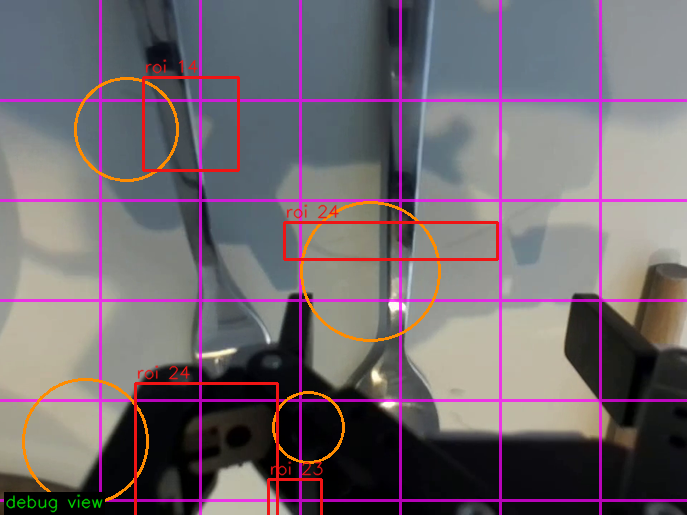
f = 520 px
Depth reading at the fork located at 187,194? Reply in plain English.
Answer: In camera coordinates, the fork located at 187,194 has a depth of 15.5 centimetres.
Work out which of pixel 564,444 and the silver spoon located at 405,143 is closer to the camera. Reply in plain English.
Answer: Out of pixel 564,444 and the silver spoon located at 405,143, closest to the camera is pixel 564,444.
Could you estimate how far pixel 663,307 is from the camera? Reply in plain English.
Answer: The distance between the lens and pixel 663,307 is 19.1 centimetres.
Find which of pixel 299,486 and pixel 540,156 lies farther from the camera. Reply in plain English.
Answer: From the camera's viewpoint, the farther of pixel 299,486 and pixel 540,156 is pixel 540,156.
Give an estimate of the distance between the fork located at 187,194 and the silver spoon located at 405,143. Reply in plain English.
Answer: Going straight from the fork located at 187,194 to the silver spoon located at 405,143 covers 6.7 centimetres.
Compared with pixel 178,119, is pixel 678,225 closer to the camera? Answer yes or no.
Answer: no
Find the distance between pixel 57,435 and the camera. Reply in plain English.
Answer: Relative to the camera, pixel 57,435 sits at a depth of 19.2 centimetres.
